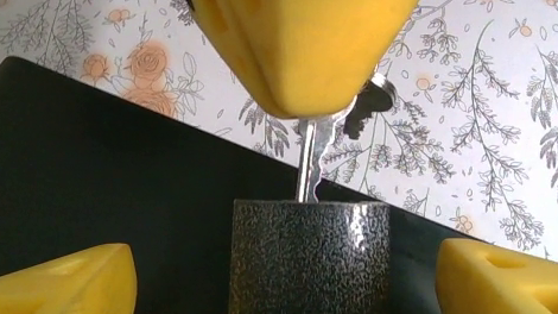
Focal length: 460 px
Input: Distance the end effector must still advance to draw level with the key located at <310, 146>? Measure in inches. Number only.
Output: 0.6
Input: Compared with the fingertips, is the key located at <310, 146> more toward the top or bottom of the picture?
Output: top
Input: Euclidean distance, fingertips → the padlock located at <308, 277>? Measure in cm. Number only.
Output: 0.9
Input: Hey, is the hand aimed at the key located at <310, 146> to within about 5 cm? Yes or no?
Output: yes
